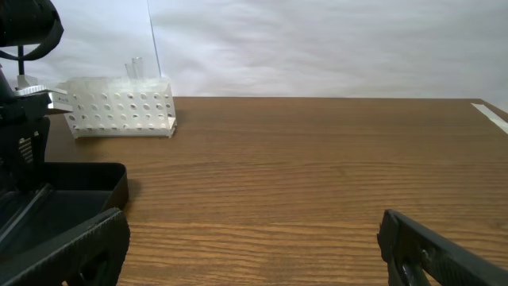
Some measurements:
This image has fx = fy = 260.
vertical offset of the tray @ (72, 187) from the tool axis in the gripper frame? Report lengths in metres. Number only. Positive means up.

-0.140

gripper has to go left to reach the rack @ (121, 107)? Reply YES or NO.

YES

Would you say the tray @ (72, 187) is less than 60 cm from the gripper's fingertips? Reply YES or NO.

YES

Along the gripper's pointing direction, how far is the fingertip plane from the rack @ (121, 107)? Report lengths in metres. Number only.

0.347

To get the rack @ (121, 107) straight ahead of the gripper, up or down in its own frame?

down

